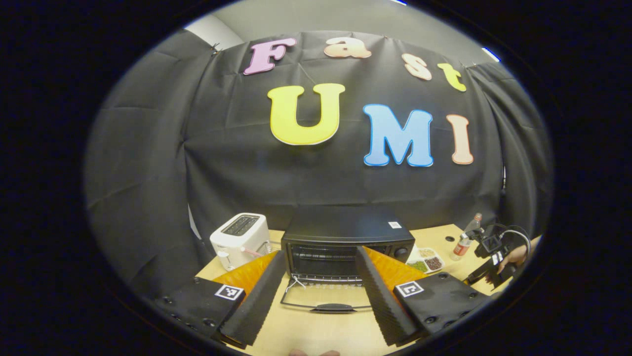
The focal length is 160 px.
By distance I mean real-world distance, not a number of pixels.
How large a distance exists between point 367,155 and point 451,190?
534 mm

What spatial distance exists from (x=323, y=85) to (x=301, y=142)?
0.33m

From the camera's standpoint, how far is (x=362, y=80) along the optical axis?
0.57m

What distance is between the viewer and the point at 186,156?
0.64m

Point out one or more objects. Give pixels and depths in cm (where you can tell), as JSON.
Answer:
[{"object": "electric oven", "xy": [347, 241], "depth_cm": 34.5}, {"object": "table", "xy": [316, 334]}, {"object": "divided bean tray", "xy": [426, 260], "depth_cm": 41.2}, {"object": "bottle", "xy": [460, 250]}, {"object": "white toaster", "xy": [240, 241], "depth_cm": 39.0}]

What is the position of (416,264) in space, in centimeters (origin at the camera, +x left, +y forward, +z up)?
(-36.1, 40.9, -34.1)

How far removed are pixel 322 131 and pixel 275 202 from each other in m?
0.40

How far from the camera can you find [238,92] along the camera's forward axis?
61.6 cm

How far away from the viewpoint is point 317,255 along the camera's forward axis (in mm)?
479

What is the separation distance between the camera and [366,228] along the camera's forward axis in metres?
0.40

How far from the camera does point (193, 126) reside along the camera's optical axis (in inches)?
24.67

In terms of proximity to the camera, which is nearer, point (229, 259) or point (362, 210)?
point (229, 259)

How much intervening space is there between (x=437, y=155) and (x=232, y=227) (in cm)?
94.1

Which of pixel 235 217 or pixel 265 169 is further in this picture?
pixel 265 169

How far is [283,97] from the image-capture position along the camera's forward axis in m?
0.61

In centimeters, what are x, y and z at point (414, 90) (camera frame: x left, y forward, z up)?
(-48.9, 54.7, 51.8)

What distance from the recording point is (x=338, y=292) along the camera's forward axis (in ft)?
1.14

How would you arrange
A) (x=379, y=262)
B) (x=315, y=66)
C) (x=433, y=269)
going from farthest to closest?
(x=315, y=66) > (x=433, y=269) > (x=379, y=262)
